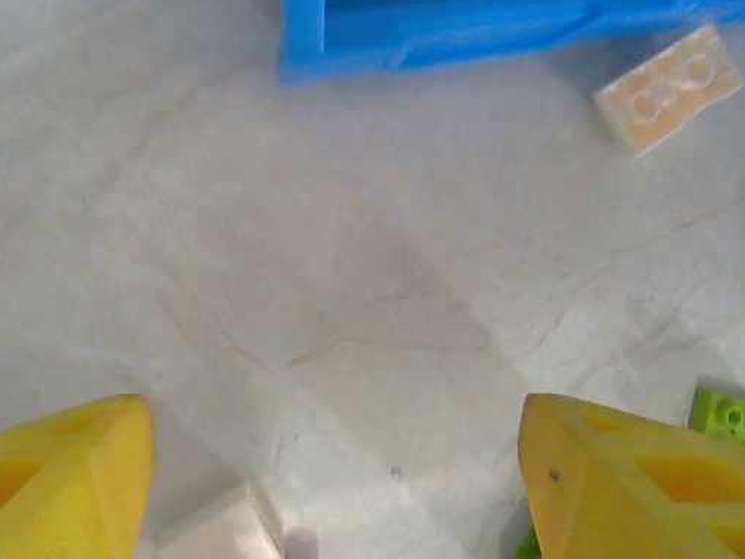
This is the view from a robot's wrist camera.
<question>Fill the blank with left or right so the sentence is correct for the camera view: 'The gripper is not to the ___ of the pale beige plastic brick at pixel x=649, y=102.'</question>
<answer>right</answer>
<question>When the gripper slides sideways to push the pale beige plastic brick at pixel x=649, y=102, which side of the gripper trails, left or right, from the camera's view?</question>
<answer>left</answer>
